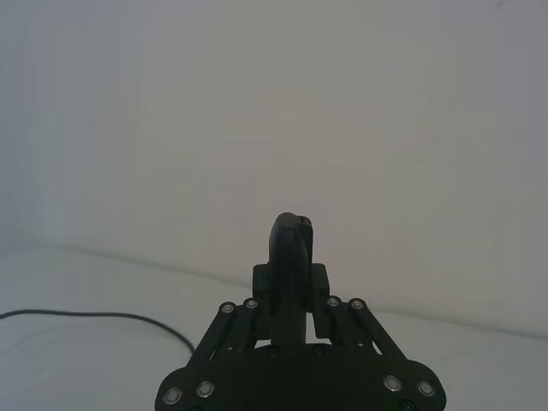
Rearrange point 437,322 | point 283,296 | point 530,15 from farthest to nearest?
point 437,322 > point 530,15 > point 283,296

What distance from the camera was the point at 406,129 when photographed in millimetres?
375

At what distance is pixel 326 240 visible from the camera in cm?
45.2

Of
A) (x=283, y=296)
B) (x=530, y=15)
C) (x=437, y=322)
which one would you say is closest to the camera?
(x=283, y=296)

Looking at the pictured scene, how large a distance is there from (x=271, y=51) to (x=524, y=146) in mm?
291

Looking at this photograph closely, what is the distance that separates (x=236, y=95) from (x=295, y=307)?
12.87 inches

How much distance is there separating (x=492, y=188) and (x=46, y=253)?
0.68 m

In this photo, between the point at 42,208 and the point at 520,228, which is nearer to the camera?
the point at 520,228

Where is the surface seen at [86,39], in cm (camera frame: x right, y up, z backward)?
(-24.5, 21.9, -44.0)

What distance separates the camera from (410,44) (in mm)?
344

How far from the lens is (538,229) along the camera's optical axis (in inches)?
14.72

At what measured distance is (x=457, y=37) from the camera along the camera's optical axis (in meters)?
0.33

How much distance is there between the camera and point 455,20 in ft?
1.07

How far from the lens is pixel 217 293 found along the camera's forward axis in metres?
0.46

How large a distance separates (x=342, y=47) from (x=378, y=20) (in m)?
0.04

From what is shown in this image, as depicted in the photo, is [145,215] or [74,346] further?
[145,215]

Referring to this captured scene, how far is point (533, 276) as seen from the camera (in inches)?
15.52

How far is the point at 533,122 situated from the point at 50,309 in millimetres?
616

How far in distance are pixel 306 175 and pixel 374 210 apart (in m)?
0.10

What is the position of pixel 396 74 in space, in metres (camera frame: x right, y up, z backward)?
(0.132, 0.140, -0.359)

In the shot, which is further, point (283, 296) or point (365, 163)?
point (365, 163)

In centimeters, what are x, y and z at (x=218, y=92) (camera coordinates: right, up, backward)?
(-6.7, 14.2, -41.9)

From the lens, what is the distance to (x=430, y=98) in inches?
14.08
